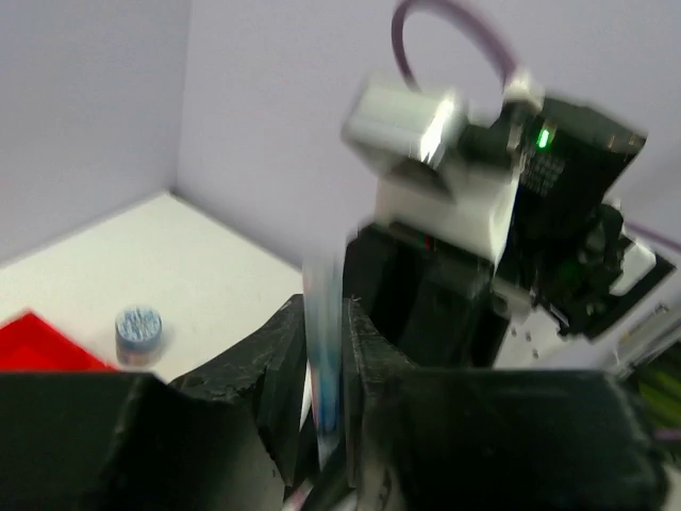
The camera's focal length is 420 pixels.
Estimate the distance between the camera and pixel (252, 242). [centimetres] 95.7 centimetres
From where the camera sits, does pixel (230, 215) lie nearer than pixel (424, 324)? no
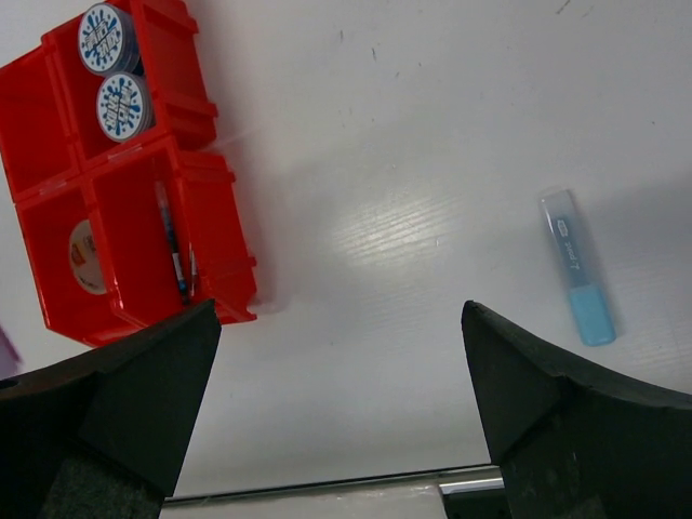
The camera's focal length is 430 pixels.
Estimate the distance between the camera and pixel (430, 442). [centimetres] 38.5 centimetres
From where the camera sits, does pixel (372, 42) lie nearer than pixel (607, 111)? no
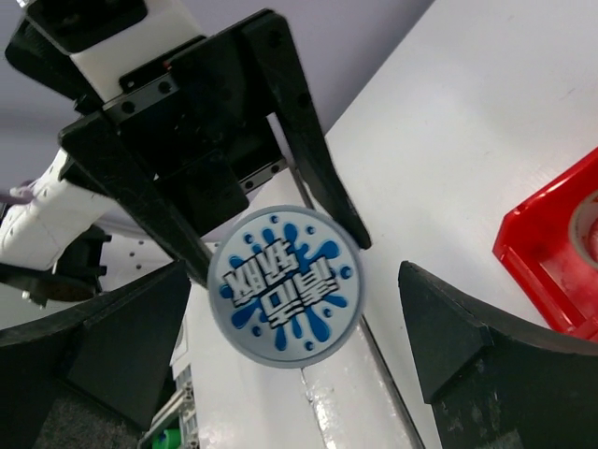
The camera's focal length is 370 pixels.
Estimate the distance between the camera and pixel (502, 411). [centimetres] 7.0 centimetres
From where the camera sits, does pixel (175, 173) lie nearer than pixel (334, 160)? yes
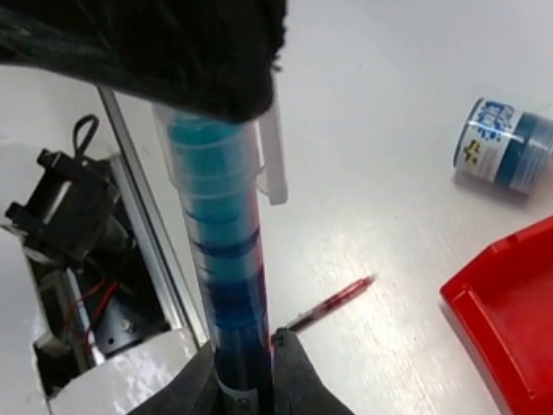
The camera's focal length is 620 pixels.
Estimate the distance between the camera and pixel (393, 158). [centimetres] 59.2 centimetres
From where the camera sits, does pixel (527, 186) lie nearer than pixel (355, 109)? yes
